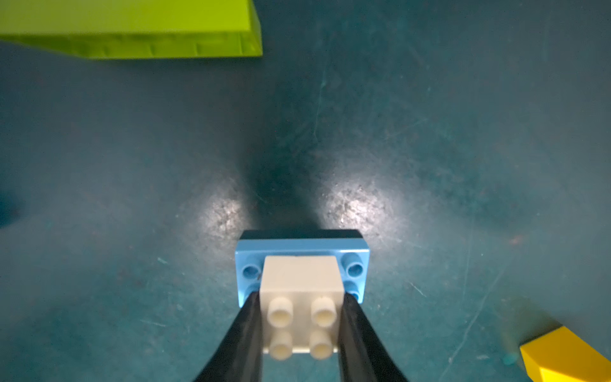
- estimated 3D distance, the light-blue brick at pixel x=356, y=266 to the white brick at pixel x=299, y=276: 0.030 m
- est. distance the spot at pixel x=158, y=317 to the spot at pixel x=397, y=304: 0.131 m
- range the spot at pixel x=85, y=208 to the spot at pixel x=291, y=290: 0.095 m
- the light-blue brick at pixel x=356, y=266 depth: 0.098 m
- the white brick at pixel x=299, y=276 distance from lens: 0.082 m
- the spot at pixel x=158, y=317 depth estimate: 0.114 m
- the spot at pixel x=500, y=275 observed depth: 0.120 m
